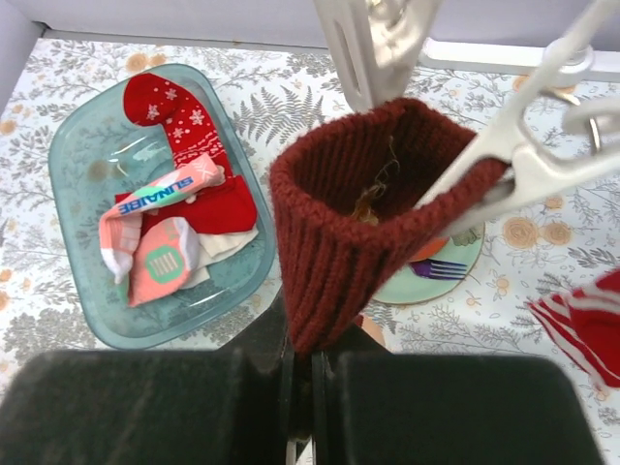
1. Guess how far the point at (601,260) is from the lens. (Unit: cm)
Roughly 42.7 cm.
2. Which of these two is further from the camera: the point at (157,277), the point at (502,409)?
My answer is the point at (157,277).
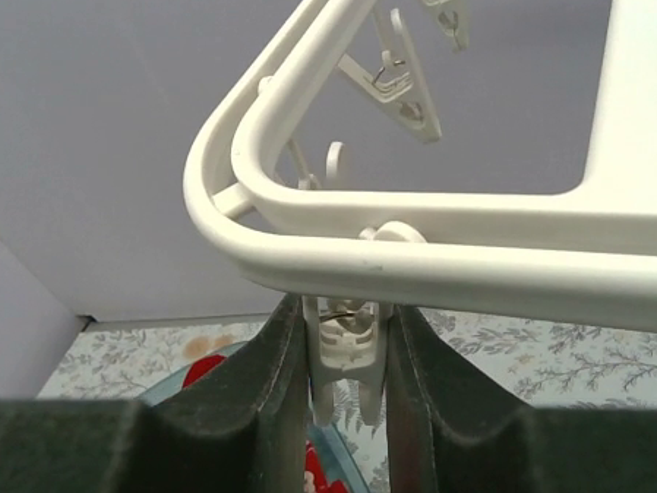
3. Guess how far the point at (575,53) is from the lens. (Unit: cm)
Roughly 46.7 cm.
4. Which of these two is further from the camera: the point at (653,473), the point at (495,274)?
My answer is the point at (495,274).
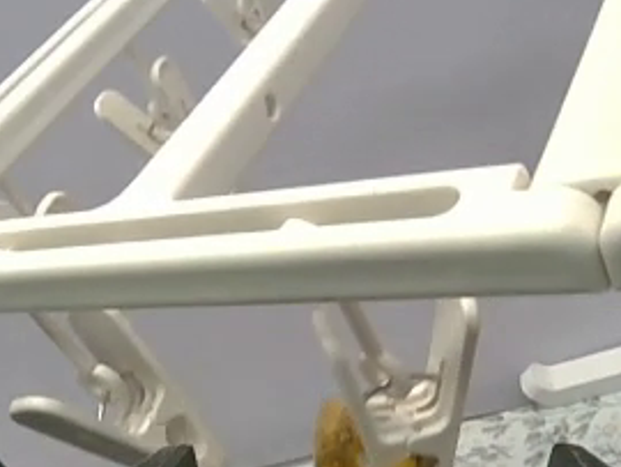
5. Guess how far the point at (500,272) is from the lens. (Unit: cm)
Roughly 12.0 cm.
6. Which of these two is further from the camera: the point at (373,67), the point at (240,150)?
My answer is the point at (373,67).
